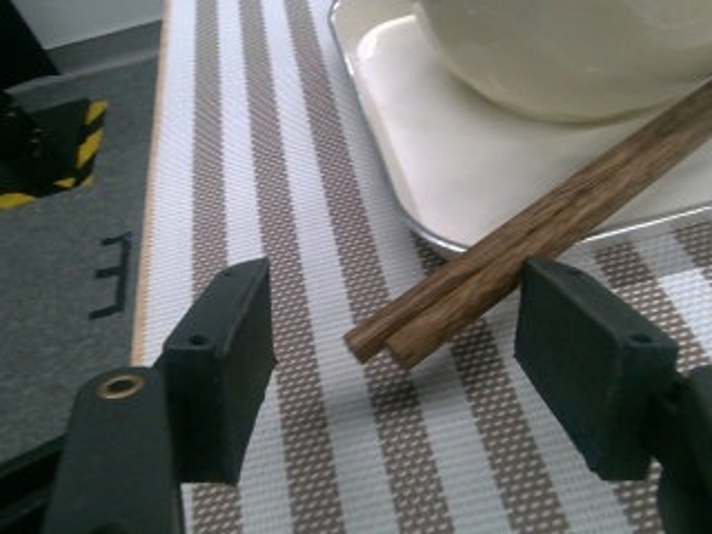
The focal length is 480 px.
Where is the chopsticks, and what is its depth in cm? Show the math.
Location: (564, 219)
Edge pixels: (580, 172), (609, 214)
Span in pixels = √((609 − 580)² + (214 − 172)²) = 51 px
Actual span ≈ 1.1 cm
Distance = focal length × actual span ÷ span in pixels = 480 × 1.1 ÷ 51 = 10.4 cm
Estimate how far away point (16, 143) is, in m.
1.163
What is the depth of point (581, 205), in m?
0.097
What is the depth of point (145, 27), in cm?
141.5
